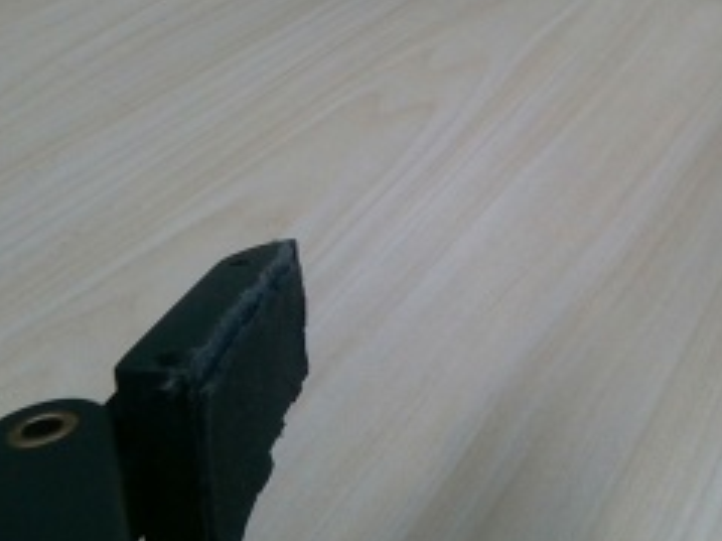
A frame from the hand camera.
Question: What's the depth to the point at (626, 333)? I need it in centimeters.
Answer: The depth is 20.3 cm.

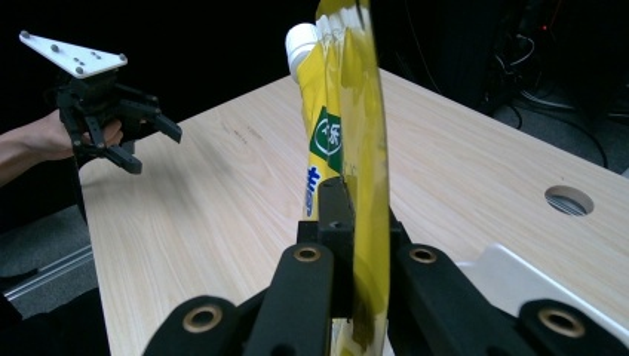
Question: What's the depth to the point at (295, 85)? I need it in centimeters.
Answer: The depth is 69.0 cm.

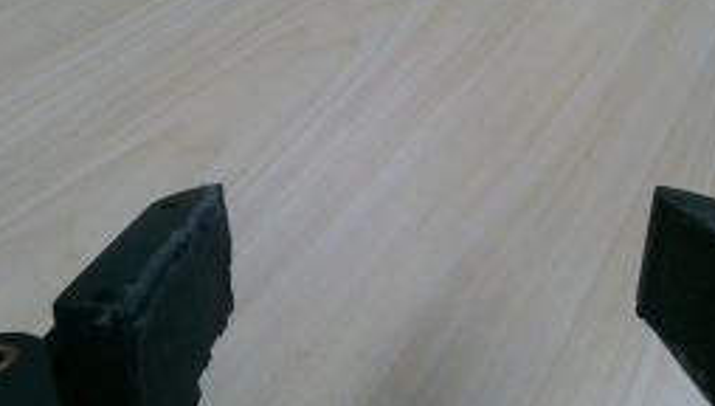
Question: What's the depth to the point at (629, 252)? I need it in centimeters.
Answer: The depth is 21.1 cm.

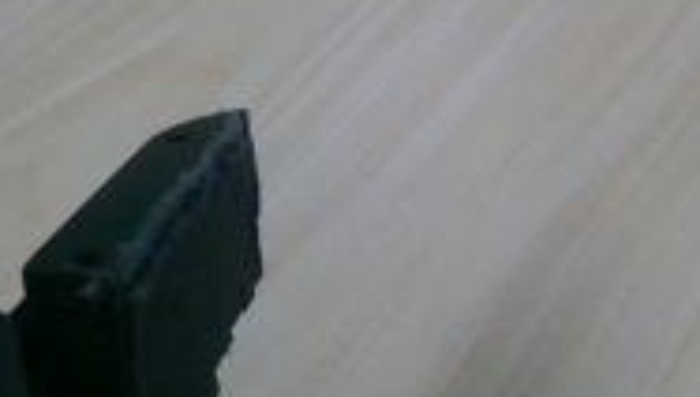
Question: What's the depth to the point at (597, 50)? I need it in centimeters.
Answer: The depth is 22.8 cm.

